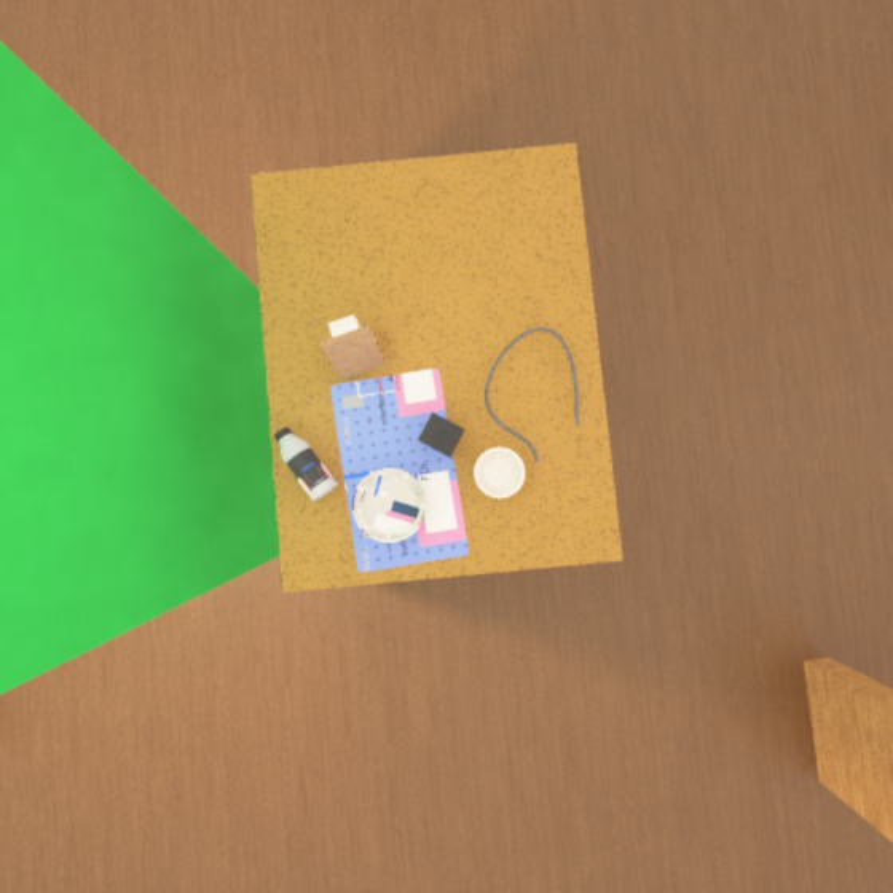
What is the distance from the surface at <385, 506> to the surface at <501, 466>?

221 millimetres

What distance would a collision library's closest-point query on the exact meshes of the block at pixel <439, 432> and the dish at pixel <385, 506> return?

59 millimetres

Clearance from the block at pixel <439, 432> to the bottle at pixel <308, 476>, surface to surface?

162 millimetres

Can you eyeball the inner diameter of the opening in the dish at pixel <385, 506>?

123 millimetres

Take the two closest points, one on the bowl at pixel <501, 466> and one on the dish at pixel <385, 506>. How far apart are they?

93 millimetres

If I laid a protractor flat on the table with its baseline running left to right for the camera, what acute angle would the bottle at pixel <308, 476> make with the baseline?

53°

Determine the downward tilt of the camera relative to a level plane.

87°

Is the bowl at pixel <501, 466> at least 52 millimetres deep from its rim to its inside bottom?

No

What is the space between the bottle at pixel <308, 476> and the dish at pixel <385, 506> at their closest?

36 millimetres

